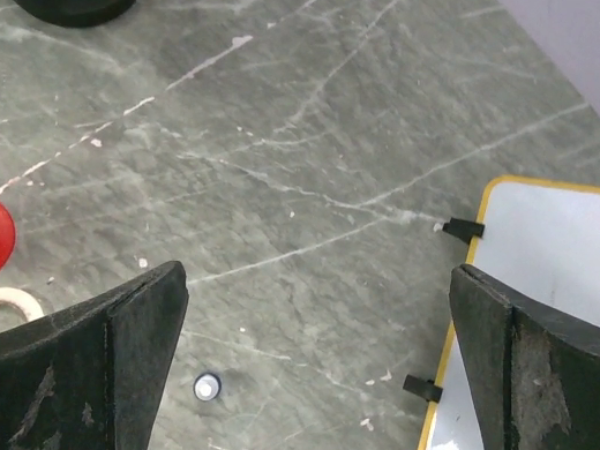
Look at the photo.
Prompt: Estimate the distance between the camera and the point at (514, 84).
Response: 48.0 centimetres

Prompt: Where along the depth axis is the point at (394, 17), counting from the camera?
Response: 47.5 centimetres

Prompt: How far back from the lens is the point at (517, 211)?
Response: 39.4 centimetres

